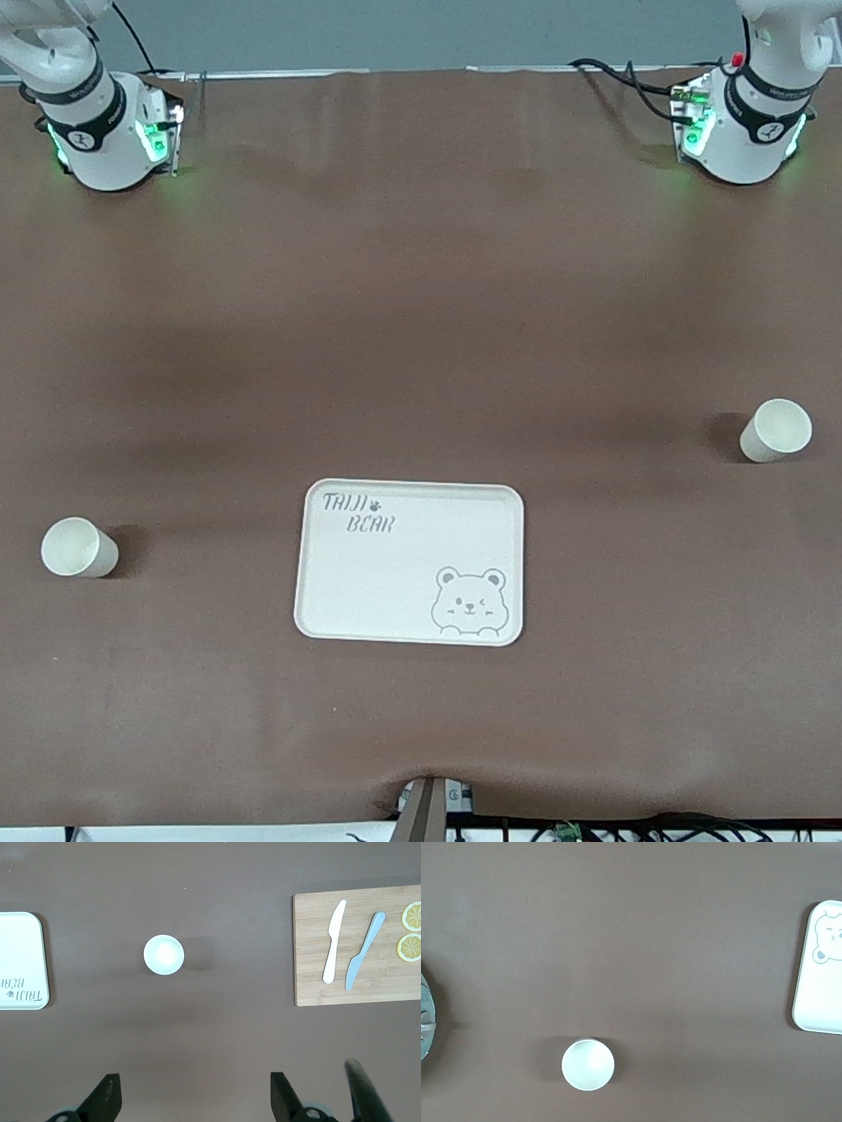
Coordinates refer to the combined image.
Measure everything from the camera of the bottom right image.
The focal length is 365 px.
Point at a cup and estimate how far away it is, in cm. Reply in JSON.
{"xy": [588, 1064], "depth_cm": 53.4}
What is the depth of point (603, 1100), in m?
0.630
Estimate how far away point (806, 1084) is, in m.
0.652
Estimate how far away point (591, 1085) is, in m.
0.536
